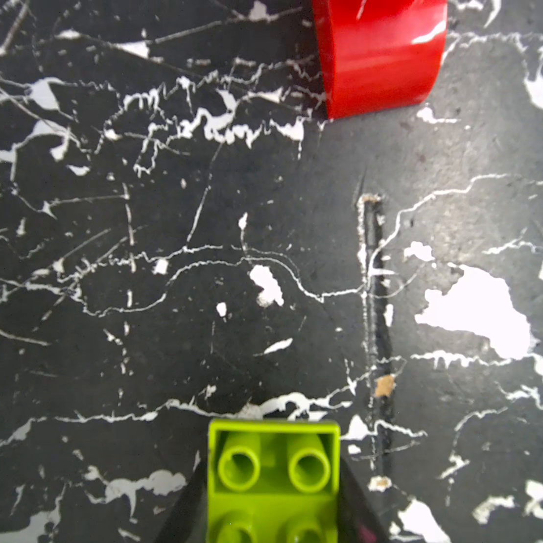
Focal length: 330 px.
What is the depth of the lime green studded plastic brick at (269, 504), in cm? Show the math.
True span ≈ 2.8 cm
Opposite edges: (209, 503), (336, 506)
Apparent span = sqrt((336 - 209)^2 + (506 - 503)^2) = 127 px
Depth = focal length * true span / apparent span = 330 * 2.8 / 127 = 7.3 cm
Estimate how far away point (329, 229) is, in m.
0.108
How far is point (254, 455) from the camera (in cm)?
7.2
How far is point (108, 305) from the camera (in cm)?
10.9
